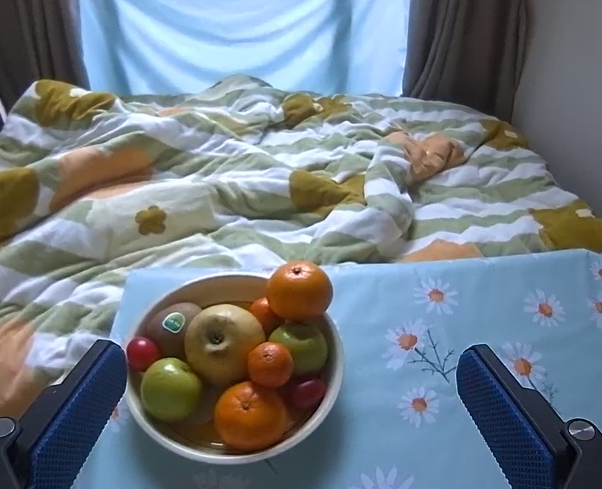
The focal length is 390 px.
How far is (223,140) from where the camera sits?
96.7 centimetres

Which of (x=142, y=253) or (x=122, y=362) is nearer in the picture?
(x=122, y=362)

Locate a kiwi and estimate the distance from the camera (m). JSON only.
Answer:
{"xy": [167, 327], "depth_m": 0.337}

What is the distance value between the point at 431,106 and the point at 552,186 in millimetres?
554

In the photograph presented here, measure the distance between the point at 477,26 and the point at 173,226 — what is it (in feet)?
4.27

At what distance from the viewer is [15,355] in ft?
1.73

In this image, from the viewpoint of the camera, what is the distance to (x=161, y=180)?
857 millimetres

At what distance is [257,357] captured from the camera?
29.0 cm

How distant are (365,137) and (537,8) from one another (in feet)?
2.80

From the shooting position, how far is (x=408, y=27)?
4.217ft

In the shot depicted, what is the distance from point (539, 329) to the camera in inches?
15.28

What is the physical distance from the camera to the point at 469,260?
0.48 metres

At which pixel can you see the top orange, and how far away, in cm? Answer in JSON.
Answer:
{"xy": [300, 290], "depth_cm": 33.1}

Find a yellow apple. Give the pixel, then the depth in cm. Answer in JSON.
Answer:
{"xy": [223, 341], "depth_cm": 30.5}

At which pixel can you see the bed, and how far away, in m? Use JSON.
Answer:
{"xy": [201, 174], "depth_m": 0.897}

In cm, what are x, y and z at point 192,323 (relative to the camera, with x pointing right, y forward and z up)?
(-9.1, 31.8, -6.7)

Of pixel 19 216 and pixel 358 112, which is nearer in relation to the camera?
pixel 19 216

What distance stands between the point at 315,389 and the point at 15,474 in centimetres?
27.6

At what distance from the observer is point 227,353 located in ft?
0.98

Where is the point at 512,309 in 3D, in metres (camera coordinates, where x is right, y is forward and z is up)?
(0.249, 0.411, -0.078)

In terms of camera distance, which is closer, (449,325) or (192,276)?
(449,325)
